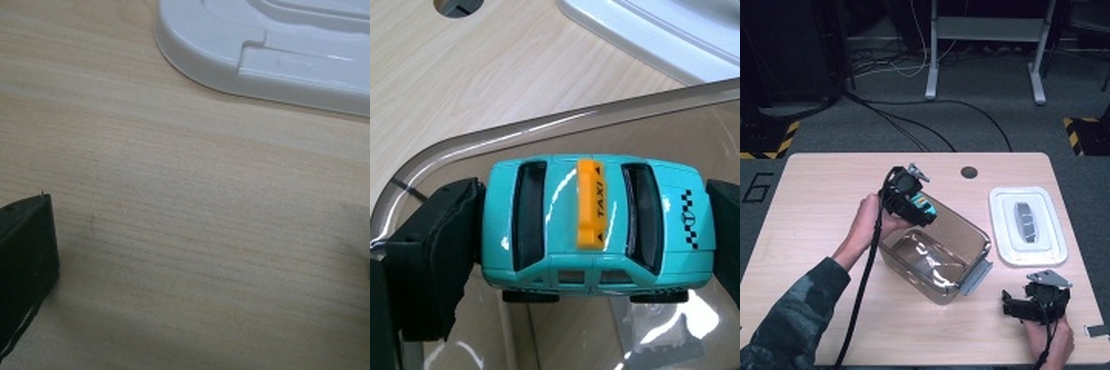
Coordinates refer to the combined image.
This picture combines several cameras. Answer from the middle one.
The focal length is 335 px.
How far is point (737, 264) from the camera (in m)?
0.08
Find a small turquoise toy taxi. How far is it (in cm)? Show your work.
Location: (597, 221)
Edge pixels: (483, 228), (712, 228)
Size in pixels = 712 − 483 = 229 px
Physical size ≈ 6.1 cm
Distance from the camera = focal length × physical size ÷ size in pixels = 335 × 6.1 ÷ 229 = 8.9 cm
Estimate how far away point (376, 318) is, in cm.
5.3
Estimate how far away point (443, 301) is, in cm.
7.0
